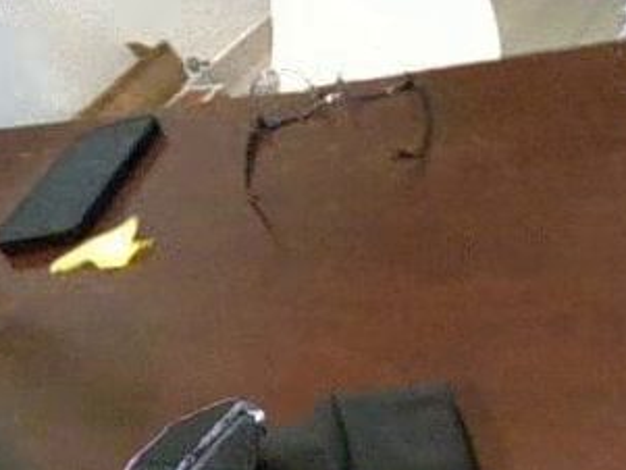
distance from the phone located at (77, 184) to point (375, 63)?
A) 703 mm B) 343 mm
A)
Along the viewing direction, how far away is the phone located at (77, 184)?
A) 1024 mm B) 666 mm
B)
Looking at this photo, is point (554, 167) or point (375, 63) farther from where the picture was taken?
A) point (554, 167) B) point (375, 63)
B)
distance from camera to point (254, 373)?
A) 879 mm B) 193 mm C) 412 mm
C)
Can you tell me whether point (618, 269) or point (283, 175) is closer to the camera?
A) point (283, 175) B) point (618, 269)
B)
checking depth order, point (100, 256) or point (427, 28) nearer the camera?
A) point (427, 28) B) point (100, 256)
B)
